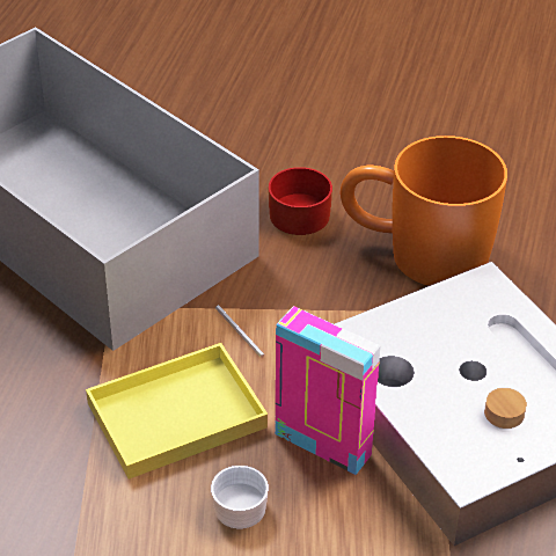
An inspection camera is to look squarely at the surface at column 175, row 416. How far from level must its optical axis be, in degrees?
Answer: 90
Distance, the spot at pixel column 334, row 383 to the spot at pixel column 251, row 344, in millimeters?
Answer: 127
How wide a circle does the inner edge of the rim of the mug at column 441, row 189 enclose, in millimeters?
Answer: 71
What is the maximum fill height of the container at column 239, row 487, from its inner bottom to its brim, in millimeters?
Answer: 14
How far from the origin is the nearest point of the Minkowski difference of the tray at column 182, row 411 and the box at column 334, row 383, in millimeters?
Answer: 7
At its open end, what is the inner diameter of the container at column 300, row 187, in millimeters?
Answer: 43
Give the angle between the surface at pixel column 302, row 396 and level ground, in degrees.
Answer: 90
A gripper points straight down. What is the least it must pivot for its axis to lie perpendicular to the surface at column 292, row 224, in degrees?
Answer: 87
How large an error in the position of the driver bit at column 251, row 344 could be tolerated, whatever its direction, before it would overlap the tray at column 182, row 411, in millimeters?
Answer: 20
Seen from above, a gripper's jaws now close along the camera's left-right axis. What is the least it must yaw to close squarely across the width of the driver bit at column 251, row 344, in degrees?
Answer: 34
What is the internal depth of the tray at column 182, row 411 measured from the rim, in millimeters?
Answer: 11
